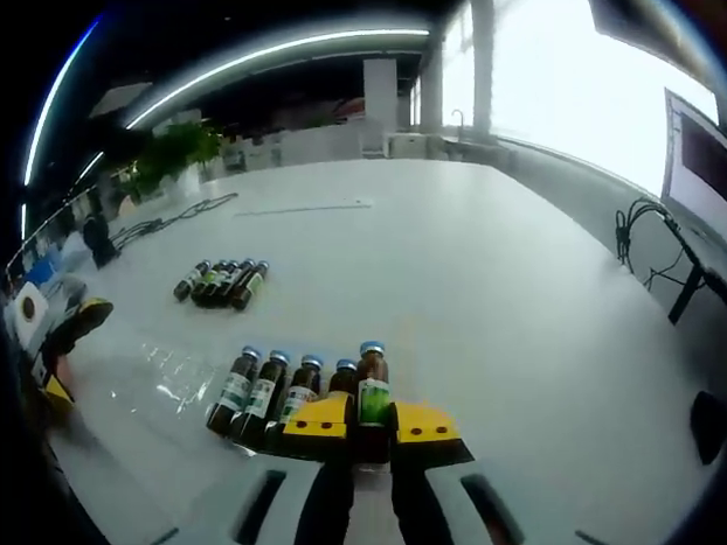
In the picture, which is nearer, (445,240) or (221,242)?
(445,240)

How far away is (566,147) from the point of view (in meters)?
0.70

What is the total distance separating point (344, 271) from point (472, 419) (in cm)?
18.9

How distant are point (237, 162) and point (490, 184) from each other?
15.153 feet

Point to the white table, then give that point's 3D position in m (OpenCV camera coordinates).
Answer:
(484, 286), at (0.119, 0.013, 0.223)

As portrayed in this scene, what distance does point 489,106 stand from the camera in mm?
1455

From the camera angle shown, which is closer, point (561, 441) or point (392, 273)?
point (561, 441)

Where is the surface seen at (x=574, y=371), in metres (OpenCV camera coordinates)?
(0.161, 0.076, 0.126)

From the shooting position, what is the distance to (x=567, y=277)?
0.737 feet

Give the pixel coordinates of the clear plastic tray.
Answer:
(157, 374)

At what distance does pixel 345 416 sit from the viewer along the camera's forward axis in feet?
0.27

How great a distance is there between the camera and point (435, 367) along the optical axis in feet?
0.51

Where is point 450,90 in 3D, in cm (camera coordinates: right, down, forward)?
(109.4, -244.6, 247.4)

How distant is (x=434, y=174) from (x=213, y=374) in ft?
2.31

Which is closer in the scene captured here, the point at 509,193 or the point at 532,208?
the point at 532,208

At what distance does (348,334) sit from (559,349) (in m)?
0.17

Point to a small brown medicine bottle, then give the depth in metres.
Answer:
(371,389), 0.106 metres

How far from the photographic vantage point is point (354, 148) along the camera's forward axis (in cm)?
111.6

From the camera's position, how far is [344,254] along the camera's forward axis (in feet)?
0.95

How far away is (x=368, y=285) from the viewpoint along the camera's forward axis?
23.8 cm
